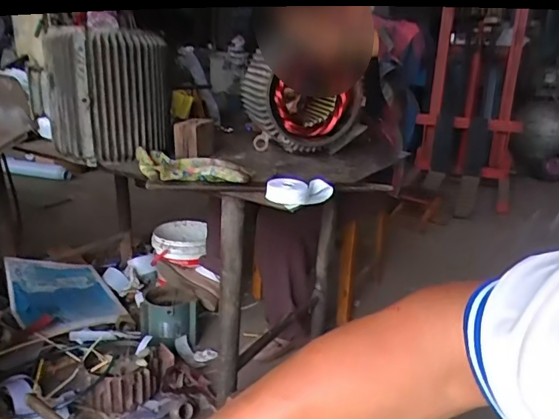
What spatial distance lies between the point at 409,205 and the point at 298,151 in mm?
1197

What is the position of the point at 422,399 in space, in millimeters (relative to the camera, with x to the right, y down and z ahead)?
(103, 136, 353)

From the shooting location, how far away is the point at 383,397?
1.156 feet

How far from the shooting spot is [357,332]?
0.37 metres

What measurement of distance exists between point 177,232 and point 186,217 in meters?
0.15

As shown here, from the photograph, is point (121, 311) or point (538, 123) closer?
point (121, 311)

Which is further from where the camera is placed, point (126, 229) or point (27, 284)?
point (126, 229)

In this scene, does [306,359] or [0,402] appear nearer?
[306,359]

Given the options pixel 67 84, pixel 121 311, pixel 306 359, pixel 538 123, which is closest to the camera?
pixel 306 359

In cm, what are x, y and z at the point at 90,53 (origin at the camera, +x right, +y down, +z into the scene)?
(-40.2, -33.3, 104.7)

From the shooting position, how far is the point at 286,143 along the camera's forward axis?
1228 millimetres

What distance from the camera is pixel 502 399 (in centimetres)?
29.6

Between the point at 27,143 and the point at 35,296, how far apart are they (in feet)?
1.75

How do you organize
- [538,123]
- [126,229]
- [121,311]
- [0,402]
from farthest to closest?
[538,123] > [126,229] > [121,311] > [0,402]

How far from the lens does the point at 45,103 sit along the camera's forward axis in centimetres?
111.7

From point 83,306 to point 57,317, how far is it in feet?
0.31

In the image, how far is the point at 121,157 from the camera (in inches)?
43.93

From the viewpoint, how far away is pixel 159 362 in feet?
4.38

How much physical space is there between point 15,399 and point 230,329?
59.7cm

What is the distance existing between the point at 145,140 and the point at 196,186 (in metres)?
0.27

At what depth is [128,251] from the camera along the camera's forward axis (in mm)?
2038

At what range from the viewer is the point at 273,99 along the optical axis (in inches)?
46.04

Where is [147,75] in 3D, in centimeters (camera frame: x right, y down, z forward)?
(-29.7, -30.1, 110.6)
